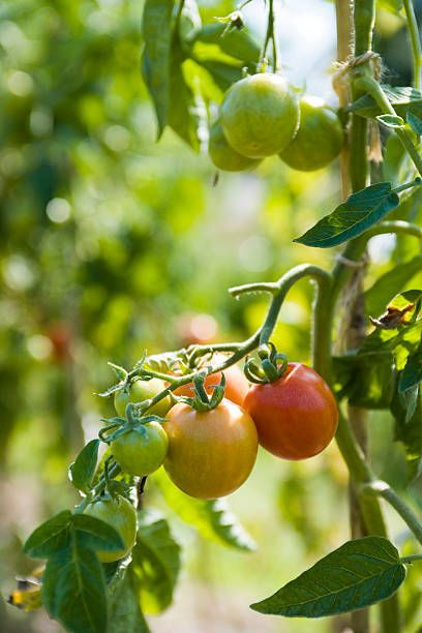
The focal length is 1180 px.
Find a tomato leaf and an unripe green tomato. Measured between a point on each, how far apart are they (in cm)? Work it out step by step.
Tomato leaf: pixel (340, 581), depth: about 58.0 cm
Unripe green tomato: pixel (260, 115), depth: about 62.8 cm
Offset in the image plane: about 24.1 cm
Depth offset = 62.8 - 58.0 = 4.8 cm
Straight-line distance = sqrt(offset in the image plane^2 + depth offset^2) = sqrt(24.1^2 + 4.8^2) = 24.6 cm
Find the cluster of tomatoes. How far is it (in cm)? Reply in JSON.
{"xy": [217, 435], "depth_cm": 58.6}
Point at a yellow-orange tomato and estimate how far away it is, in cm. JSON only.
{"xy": [210, 449], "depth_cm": 58.5}
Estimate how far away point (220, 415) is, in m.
0.593
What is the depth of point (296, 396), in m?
0.614
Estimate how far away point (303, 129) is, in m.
0.674
